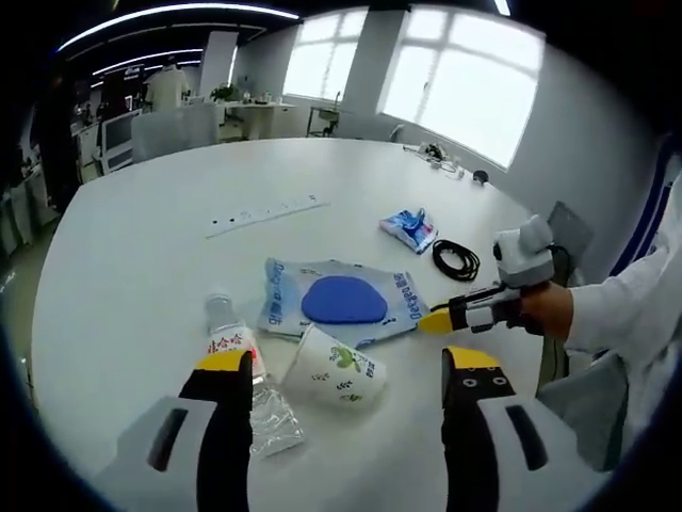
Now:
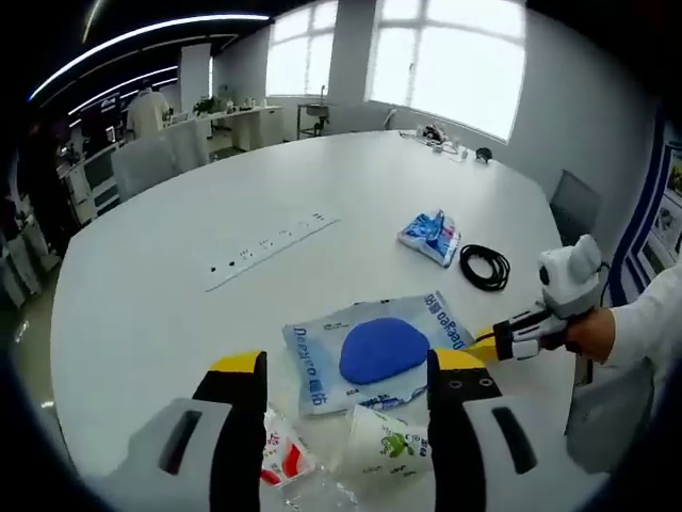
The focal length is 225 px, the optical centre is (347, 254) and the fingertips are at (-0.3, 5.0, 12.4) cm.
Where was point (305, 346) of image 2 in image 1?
[280, 277]
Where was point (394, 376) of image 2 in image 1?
[348, 324]
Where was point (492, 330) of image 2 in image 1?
[448, 302]
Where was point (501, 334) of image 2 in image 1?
[455, 304]
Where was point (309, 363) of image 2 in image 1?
[277, 289]
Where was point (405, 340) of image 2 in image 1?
[366, 299]
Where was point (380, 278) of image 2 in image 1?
[357, 251]
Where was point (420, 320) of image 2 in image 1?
[385, 289]
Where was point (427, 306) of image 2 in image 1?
[395, 281]
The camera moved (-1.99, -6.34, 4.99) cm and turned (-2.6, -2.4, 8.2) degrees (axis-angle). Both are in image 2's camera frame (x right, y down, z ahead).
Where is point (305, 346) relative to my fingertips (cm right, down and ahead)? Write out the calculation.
Match in image 1: (280, 277)
Lens distortion: too large to triangulate
Depth by eye ≈ 22.6 cm
Right of the camera ≈ -4.5 cm
Down from the camera ≈ 9.9 cm
Offset = (right, down, depth) − fingertips = (-4.5, 9.9, 22.6) − (-0.3, 5.0, 12.4) = (-4.2, 4.9, 10.2) cm
Between the fingers? no
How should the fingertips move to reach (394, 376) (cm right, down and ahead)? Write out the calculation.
Match in image 1: (348, 324)
Lens distortion: too large to triangulate
Depth by eye ≈ 21.8 cm
Right of the camera ≈ 5.2 cm
Down from the camera ≈ 13.3 cm
Offset = (right, down, depth) − fingertips = (5.2, 13.3, 21.8) − (-0.3, 5.0, 12.4) = (5.5, 8.3, 9.4) cm
Between the fingers? no
